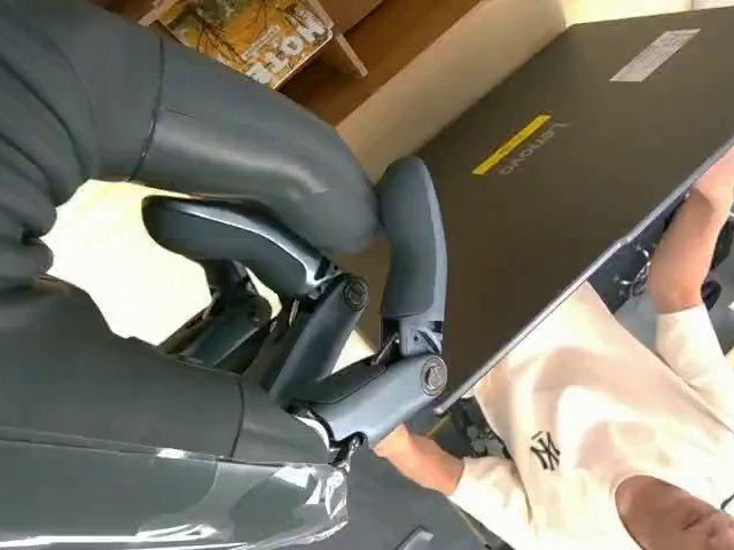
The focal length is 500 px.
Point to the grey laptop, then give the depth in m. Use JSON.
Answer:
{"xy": [599, 150], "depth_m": 0.299}

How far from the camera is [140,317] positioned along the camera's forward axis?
0.399 metres

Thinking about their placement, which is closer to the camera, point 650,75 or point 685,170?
point 685,170

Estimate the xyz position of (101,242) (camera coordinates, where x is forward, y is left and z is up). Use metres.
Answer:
(0.348, 0.180, 0.022)

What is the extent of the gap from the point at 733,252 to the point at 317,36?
10.503 ft

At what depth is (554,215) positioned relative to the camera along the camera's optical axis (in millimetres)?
279

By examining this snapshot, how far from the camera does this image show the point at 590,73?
1.239ft

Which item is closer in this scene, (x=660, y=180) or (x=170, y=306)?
(x=660, y=180)

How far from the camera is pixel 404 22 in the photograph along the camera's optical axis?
264mm

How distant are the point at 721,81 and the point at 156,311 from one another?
423mm

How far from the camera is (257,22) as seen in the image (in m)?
0.234

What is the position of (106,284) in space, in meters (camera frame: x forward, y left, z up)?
(0.367, 0.187, -0.007)

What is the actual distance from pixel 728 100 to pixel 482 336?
0.649ft

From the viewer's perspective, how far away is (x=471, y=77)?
1.458 ft

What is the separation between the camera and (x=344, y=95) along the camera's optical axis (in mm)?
247

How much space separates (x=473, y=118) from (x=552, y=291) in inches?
9.71

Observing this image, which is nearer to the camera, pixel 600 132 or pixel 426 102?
pixel 600 132

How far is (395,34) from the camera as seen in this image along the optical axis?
261 mm
